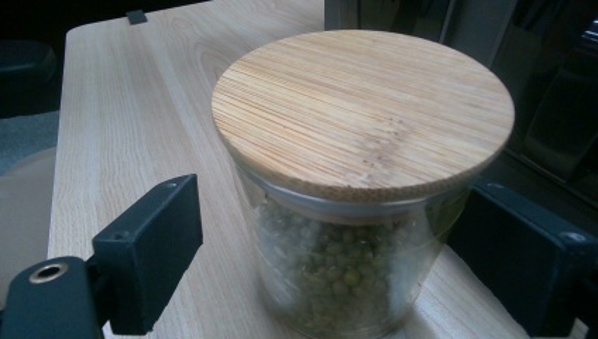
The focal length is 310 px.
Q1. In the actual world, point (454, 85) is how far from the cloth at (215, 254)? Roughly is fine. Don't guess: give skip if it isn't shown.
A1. skip

